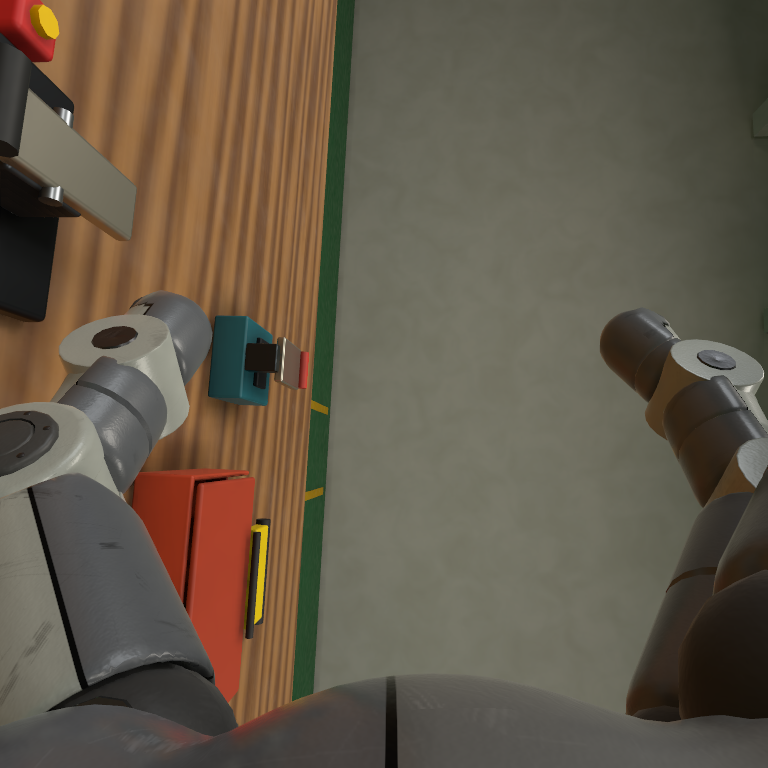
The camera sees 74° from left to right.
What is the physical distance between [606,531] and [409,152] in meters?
4.28

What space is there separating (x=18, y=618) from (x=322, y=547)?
516.3 centimetres

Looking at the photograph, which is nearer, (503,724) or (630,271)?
(503,724)

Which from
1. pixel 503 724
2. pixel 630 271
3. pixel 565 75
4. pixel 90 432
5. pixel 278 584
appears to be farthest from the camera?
pixel 565 75

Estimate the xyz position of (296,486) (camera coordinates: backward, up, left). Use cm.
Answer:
(-92.2, -18.5, 15.8)

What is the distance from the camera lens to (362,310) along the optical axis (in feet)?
17.23

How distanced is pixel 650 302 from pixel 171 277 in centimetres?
537.1

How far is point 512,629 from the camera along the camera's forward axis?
4705mm

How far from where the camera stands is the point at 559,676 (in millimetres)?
4615

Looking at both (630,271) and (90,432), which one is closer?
(90,432)

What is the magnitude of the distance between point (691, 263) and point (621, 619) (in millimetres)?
3442

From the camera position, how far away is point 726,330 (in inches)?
192.77

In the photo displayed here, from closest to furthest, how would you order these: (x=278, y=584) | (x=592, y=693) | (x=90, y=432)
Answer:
(x=90, y=432)
(x=278, y=584)
(x=592, y=693)

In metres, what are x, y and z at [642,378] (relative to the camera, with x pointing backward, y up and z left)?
(-0.140, 0.002, -0.071)

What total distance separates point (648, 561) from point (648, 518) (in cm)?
38.4

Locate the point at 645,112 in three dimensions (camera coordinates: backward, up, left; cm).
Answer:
(-526.6, 279.2, -268.9)

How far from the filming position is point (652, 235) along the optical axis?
508.6cm

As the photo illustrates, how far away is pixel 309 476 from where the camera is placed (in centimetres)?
434.6

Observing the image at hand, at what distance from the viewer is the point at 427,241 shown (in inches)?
208.21

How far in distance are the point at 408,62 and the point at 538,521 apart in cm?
500.5

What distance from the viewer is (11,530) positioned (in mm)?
78

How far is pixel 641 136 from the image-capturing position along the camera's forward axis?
206.11 inches

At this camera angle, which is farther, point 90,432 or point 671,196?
point 671,196
